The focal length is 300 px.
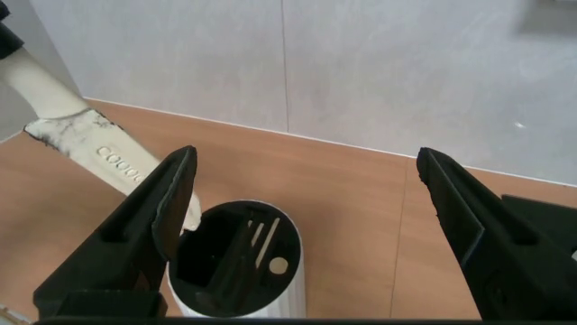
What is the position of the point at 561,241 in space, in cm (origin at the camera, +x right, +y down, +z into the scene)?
(50.4, 14.4, 52.8)

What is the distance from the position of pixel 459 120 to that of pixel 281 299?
535 millimetres

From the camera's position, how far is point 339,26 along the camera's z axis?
58.3cm

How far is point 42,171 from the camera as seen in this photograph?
0.798 metres

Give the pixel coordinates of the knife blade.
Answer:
(99, 153)

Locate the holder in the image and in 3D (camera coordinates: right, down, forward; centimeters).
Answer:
[236,266], at (-5.2, 11.0, 30.9)

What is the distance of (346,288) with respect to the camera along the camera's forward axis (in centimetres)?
48.7

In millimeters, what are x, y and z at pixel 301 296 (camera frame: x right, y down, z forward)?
(18, 153, 334)

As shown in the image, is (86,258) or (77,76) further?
(77,76)

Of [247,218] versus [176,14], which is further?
[176,14]

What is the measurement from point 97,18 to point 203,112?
15.20 inches

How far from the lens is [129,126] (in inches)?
36.18

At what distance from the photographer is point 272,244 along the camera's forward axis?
12.92 inches

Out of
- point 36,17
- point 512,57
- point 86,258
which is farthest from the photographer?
point 36,17

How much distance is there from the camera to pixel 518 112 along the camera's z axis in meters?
0.555

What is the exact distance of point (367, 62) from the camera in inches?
23.83

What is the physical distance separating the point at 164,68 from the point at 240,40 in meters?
0.284

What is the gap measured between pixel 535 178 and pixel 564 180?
0.048 m

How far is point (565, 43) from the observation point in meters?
0.467
